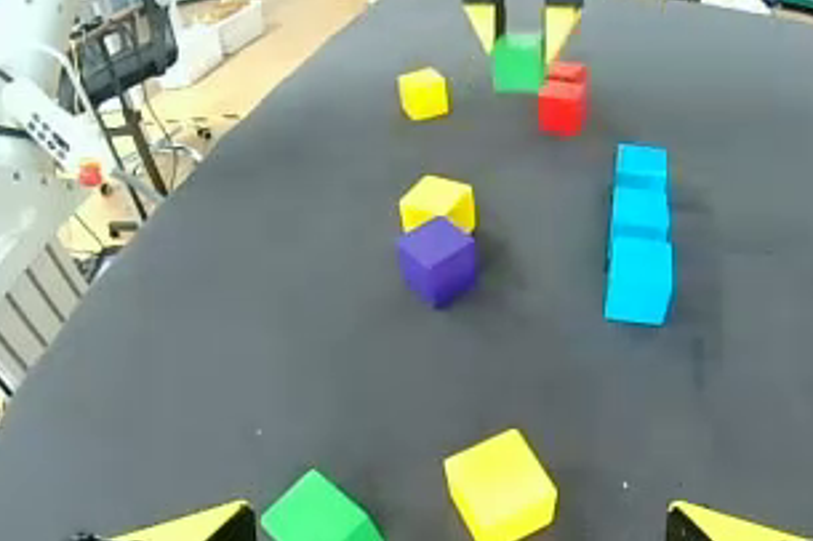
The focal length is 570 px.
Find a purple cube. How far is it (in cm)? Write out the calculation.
Location: (438, 254)
Edge pixels: (411, 231), (468, 288)
Size in pixels = √((468 − 411)² + (288 − 231)²) = 81 px
True size ≈ 4.1 cm
Distance from the camera = focal length × true size / size in pixels = 570 × 4.1 / 81 = 28.9 cm
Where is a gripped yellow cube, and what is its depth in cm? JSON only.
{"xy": [419, 86], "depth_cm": 41.5}
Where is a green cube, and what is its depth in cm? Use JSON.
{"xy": [318, 526], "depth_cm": 18.0}
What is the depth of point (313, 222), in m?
0.350
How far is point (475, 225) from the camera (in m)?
0.334
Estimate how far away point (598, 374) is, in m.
0.255
